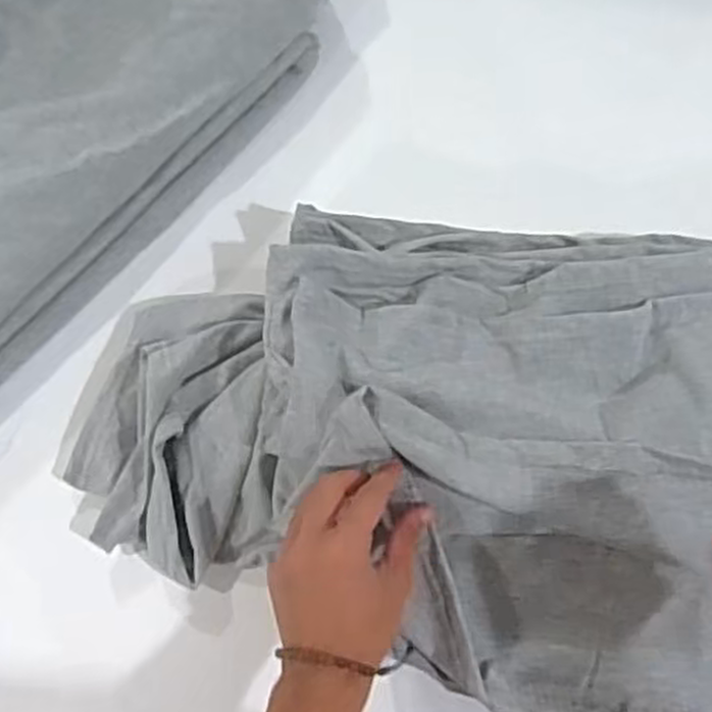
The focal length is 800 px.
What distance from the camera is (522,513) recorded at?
53.6 centimetres

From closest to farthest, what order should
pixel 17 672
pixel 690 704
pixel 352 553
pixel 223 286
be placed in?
pixel 352 553 < pixel 690 704 < pixel 17 672 < pixel 223 286

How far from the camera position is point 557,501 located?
532 millimetres

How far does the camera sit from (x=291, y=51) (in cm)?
68.7

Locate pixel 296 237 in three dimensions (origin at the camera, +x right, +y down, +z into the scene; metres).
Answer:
(-0.045, -0.093, 0.620)

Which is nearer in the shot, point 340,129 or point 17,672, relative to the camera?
point 17,672

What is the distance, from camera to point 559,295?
576 millimetres

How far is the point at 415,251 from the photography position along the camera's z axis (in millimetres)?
601

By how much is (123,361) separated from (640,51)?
1.853 feet

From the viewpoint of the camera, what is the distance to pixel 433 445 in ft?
1.748

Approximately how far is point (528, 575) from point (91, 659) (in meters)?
0.314

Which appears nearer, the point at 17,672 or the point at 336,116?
the point at 17,672

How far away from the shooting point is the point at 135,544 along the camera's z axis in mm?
595

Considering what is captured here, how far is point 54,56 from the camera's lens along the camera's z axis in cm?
63.4

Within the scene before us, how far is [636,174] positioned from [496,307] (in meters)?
0.220

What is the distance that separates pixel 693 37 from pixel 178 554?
66.9 centimetres

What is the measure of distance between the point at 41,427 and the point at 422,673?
1.121 ft

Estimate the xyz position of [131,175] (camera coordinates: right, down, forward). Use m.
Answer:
(-0.178, -0.145, 0.643)

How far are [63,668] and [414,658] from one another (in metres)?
0.249

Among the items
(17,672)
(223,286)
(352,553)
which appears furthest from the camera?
(223,286)

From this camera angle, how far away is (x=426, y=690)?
0.560 meters

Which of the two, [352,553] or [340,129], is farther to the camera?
[340,129]

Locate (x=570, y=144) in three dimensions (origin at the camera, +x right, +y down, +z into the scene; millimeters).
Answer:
(200, -196, 719)
